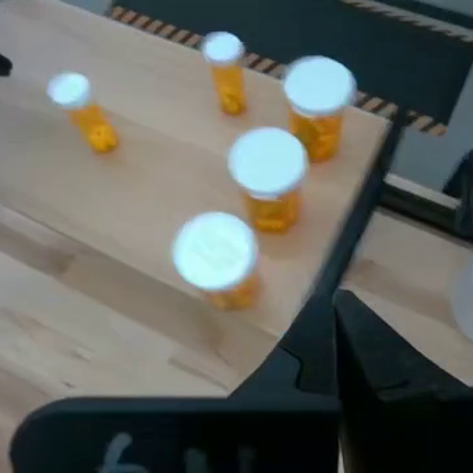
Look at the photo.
Question: Someone told to hand over the right one of the small bottle located at (71, 93) and the white cap located at (214, 248), as seen in this photo, gives the small bottle located at (71, 93). Was that wrong?
Answer: yes

Question: If a caption for this image read 'the small bottle located at (71, 93) is on the right, the white cap located at (214, 248) is on the left', would the caption contain an error?
Answer: yes

